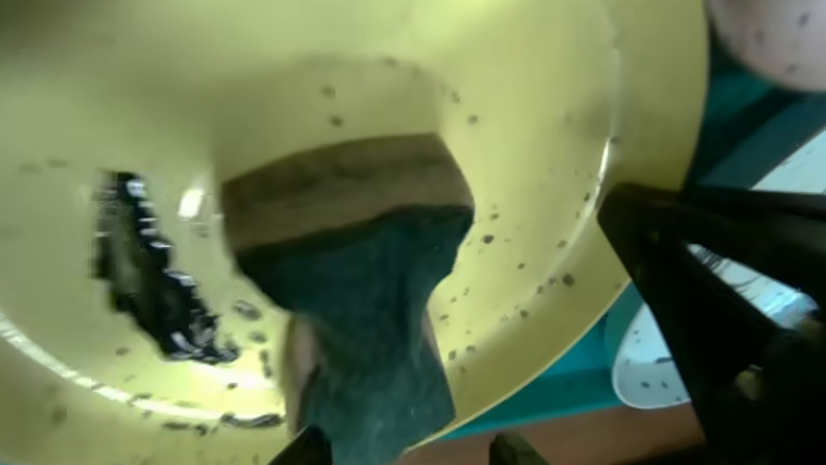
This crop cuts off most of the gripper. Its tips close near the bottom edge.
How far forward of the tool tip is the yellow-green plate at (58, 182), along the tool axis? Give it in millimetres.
Roughly 24 mm.
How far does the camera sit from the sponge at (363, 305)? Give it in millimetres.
About 99 mm.
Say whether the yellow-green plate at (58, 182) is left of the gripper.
Yes.
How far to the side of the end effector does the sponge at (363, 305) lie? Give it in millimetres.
For the sponge at (363, 305): 9 mm to the left.
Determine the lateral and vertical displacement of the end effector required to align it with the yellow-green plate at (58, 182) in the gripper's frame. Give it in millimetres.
The alignment correction needed for the yellow-green plate at (58, 182) in gripper coordinates is 68 mm to the left and 46 mm up.
